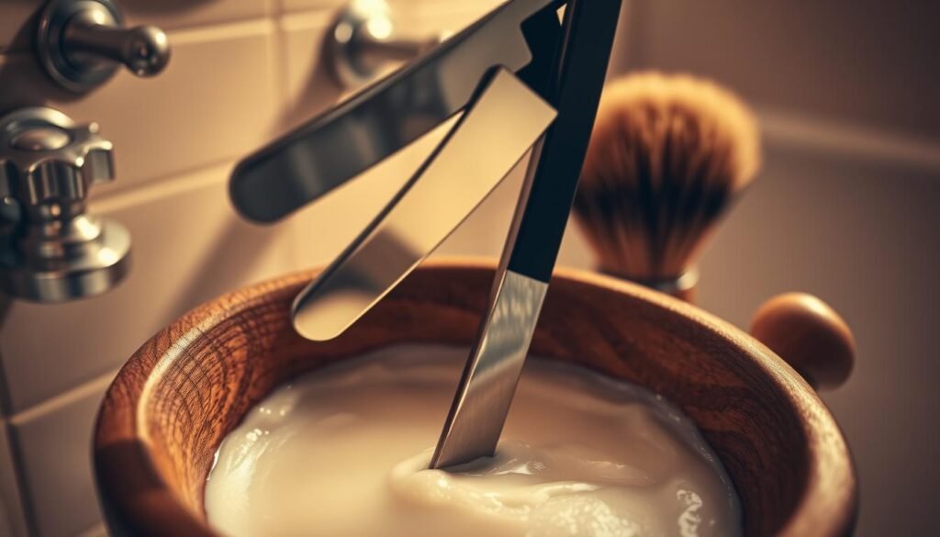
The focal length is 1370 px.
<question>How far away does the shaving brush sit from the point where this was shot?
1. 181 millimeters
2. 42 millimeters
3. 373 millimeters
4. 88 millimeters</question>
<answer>3. 373 millimeters</answer>
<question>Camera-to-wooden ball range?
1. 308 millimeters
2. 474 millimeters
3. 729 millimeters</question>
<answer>1. 308 millimeters</answer>
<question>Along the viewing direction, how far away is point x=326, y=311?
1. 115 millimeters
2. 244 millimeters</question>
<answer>2. 244 millimeters</answer>
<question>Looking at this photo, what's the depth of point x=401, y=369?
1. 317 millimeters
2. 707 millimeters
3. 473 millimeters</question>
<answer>1. 317 millimeters</answer>
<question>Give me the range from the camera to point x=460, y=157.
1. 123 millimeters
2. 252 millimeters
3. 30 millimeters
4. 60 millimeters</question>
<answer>2. 252 millimeters</answer>
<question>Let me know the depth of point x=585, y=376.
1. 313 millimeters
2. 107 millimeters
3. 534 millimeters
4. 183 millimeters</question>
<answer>1. 313 millimeters</answer>
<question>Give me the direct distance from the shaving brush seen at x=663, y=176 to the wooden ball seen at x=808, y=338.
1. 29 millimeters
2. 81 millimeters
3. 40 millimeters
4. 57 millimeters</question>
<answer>2. 81 millimeters</answer>
